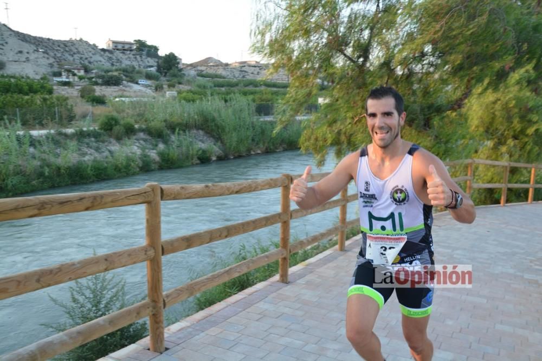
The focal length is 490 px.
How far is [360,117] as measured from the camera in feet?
33.9

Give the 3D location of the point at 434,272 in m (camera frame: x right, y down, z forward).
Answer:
(1.02, 0.57, 3.03)

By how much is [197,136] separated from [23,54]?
2553 inches

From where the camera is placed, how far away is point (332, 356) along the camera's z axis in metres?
3.75

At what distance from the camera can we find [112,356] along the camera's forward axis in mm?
3559

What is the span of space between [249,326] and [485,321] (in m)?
2.20

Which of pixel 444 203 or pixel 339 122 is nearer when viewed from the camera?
pixel 444 203

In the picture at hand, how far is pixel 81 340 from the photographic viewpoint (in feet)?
10.0

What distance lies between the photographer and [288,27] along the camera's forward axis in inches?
405

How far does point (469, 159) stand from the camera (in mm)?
10430

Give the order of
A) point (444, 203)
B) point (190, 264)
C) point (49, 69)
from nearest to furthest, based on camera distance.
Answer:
point (444, 203), point (190, 264), point (49, 69)

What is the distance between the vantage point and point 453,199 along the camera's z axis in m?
2.63

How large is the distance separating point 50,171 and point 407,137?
14.5 metres

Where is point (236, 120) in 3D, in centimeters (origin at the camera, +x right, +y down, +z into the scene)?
(-210, -359, 2947)

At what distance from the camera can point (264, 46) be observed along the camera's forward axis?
10742 millimetres

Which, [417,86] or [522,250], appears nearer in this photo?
[522,250]

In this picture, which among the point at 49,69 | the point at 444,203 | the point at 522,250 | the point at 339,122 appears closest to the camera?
the point at 444,203

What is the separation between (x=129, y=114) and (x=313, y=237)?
23466 millimetres

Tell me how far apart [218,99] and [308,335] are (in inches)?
1091

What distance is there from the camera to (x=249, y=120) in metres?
30.1

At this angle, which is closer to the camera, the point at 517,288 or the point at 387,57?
the point at 517,288

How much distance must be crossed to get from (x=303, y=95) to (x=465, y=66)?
328cm

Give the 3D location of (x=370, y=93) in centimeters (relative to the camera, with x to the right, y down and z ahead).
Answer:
(60, -53, 295)
